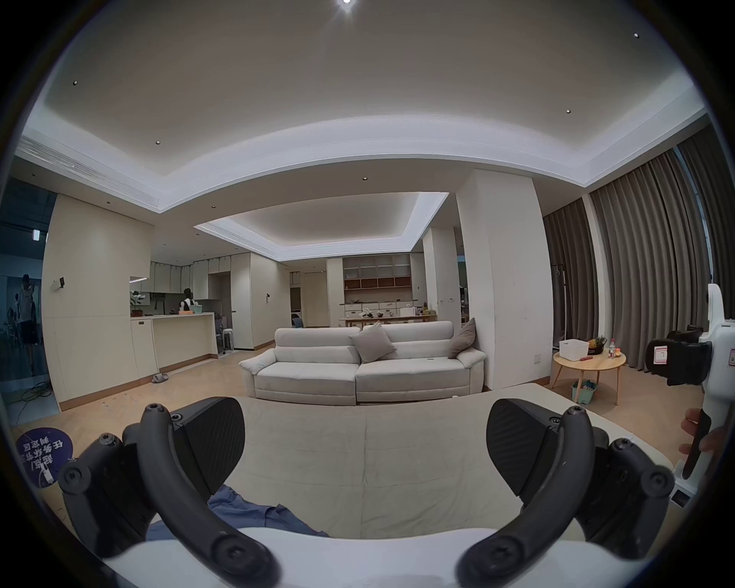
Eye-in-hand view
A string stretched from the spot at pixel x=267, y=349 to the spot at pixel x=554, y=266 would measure 6.43 m.
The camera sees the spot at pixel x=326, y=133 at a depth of 1.70 m.
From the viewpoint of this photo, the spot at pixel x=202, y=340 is 3.55 m away.
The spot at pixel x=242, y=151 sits 1.70 m from the camera.
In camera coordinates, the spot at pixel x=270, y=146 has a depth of 1.73 m.
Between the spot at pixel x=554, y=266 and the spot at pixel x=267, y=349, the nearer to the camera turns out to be the spot at pixel x=554, y=266.
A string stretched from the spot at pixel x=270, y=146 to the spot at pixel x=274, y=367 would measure 2.46 m.
